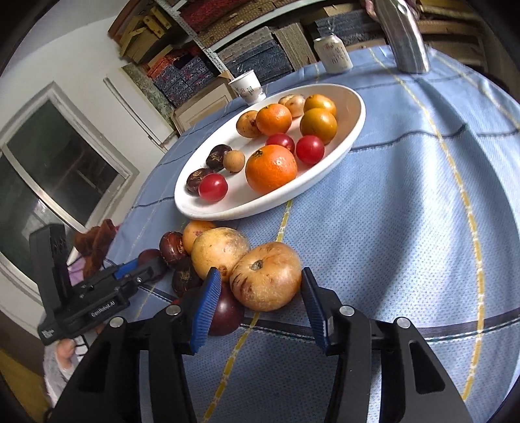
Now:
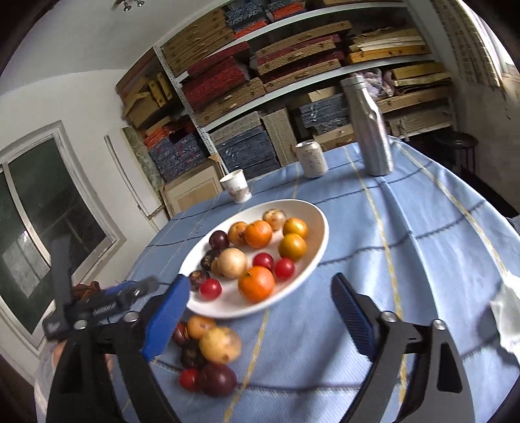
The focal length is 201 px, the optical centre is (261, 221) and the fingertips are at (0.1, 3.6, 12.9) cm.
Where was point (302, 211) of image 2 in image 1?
[328, 93]
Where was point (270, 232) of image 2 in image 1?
[288, 116]
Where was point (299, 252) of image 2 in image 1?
[328, 128]
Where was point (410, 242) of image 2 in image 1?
[469, 135]
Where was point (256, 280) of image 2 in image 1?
[270, 159]
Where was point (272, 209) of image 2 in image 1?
[289, 95]
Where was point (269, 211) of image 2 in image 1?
[286, 97]
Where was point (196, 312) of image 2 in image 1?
[190, 216]
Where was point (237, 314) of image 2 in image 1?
[245, 210]
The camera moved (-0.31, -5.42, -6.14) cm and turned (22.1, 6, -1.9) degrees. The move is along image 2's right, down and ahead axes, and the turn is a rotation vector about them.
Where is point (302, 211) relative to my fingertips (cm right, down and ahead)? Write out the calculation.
Same point in image 1: (328, 93)
Lens distortion: too large to triangulate
Estimated depth ≈ 33.3 cm
Right of the camera ≈ 6.9 cm
Down from the camera ≈ -1.8 cm
From the fingertips = (right, down, depth) − fingertips = (6.9, -1.8, 33.3) − (0.1, 3.6, 12.9) = (6.8, -5.4, 20.4) cm
Between the fingers? no
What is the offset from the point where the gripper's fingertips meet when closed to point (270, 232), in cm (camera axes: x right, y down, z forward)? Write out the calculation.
Same point in image 1: (288, 116)
Lens distortion: too large to triangulate
Estimated depth ≈ 32.1 cm
Right of the camera = (x − centre x) × depth / focal length = (270 − 261) × 32.1 / 201 = 1.4 cm
Down from the camera = (y − centre y) × depth / focal length = (232 − 221) × 32.1 / 201 = 1.8 cm
From the fingertips = (right, down, depth) − fingertips = (1.4, 1.8, 32.1) − (0.1, 3.6, 12.9) = (1.3, -1.8, 19.2) cm
Between the fingers? no
